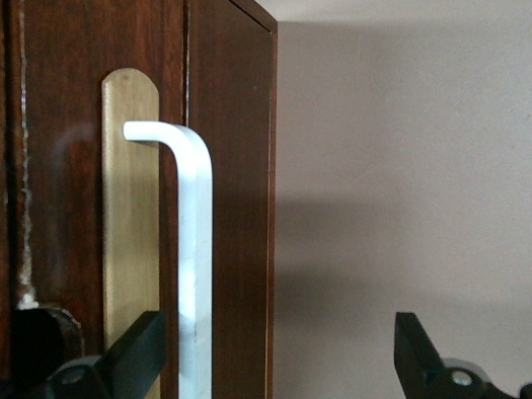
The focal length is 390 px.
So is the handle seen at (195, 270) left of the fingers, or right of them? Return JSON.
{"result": "left"}
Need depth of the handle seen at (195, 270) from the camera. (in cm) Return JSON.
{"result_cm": 15}
